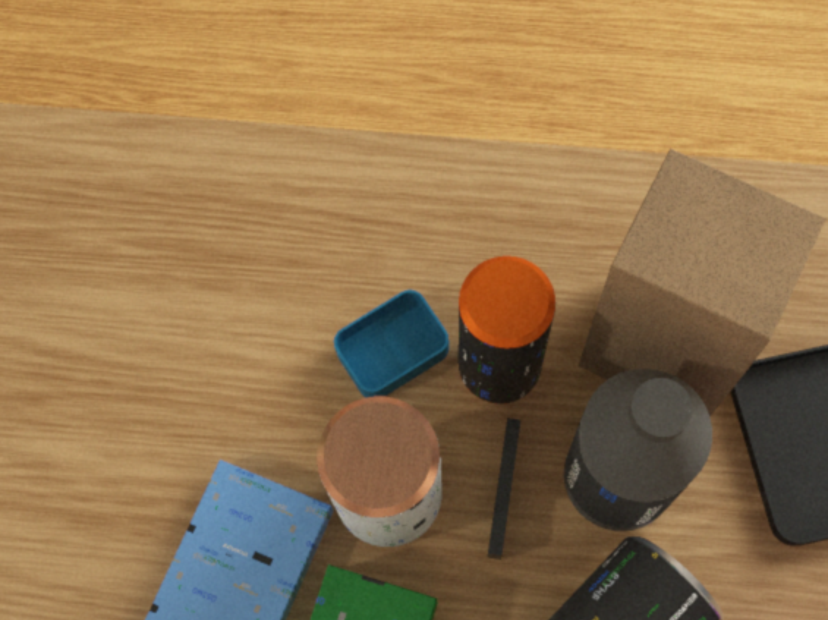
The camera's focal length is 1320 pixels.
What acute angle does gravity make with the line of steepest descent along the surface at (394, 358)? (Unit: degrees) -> 90
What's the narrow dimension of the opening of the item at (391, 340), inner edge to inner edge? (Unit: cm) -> 4.4
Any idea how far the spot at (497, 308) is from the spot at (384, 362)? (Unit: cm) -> 14.9
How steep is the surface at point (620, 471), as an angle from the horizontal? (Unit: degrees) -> 59
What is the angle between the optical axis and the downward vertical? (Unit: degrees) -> 18
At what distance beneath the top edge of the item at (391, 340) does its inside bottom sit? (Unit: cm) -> 2.0
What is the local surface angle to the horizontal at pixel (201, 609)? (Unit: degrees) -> 0
